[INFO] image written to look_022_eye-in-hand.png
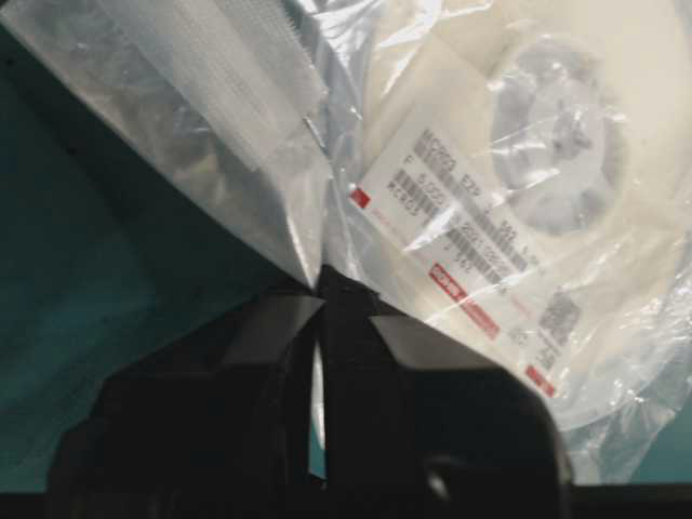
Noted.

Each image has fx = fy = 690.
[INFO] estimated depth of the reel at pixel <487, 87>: 7.7 inches
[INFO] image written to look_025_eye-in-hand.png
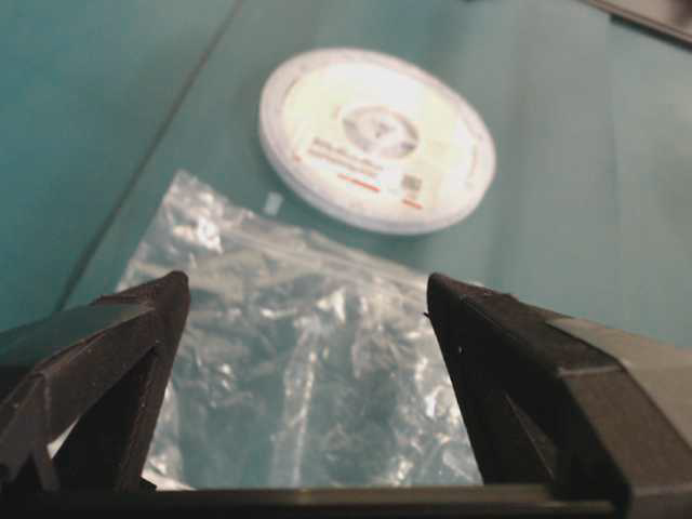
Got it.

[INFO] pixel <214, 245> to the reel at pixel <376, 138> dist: 5.9 inches
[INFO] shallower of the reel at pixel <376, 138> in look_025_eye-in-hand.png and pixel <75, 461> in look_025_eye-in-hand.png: pixel <75, 461> in look_025_eye-in-hand.png
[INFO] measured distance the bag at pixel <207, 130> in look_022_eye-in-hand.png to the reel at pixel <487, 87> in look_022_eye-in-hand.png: 3.3 inches
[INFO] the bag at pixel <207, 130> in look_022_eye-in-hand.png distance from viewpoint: 6.2 inches
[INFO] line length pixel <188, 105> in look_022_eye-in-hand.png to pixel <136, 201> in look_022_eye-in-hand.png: 1.0 inches
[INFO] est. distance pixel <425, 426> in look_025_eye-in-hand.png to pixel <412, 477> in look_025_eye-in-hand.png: 1.2 inches
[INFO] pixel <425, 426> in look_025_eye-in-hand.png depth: 14.7 inches
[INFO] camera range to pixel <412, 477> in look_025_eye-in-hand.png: 14.0 inches
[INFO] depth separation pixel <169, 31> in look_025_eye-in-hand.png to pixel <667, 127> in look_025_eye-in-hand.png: 3.5 inches
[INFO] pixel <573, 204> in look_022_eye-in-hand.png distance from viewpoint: 8.7 inches
